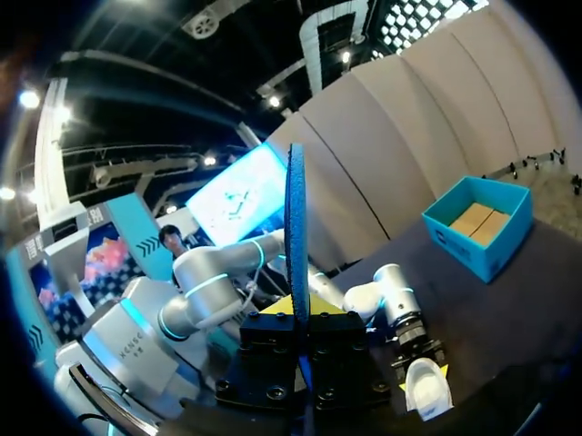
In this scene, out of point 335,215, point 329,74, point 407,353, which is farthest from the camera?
point 329,74

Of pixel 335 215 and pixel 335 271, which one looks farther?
pixel 335 271

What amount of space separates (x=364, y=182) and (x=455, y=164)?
114.4 cm

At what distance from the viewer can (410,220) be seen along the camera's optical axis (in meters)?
1.791

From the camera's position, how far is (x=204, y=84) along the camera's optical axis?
2.502 metres

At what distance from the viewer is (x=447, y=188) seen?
63.38 inches

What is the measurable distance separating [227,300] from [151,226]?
2.587 meters

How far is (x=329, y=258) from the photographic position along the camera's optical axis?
7.766ft

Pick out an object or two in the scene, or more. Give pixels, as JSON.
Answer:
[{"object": "insole", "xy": [297, 228]}, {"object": "sneaker", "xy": [426, 386]}]

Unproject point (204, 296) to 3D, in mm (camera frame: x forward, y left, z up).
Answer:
(357, 217, -160)

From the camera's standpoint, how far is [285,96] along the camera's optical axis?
411.4cm

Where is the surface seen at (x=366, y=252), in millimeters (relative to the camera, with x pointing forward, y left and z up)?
(2160, -734, -336)

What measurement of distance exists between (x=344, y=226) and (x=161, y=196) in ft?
13.870

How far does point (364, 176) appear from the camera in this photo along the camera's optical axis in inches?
70.38

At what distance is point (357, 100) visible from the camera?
1.477m

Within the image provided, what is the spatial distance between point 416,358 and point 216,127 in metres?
5.034

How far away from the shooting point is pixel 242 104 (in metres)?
3.782

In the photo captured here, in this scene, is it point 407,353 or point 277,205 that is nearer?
point 407,353
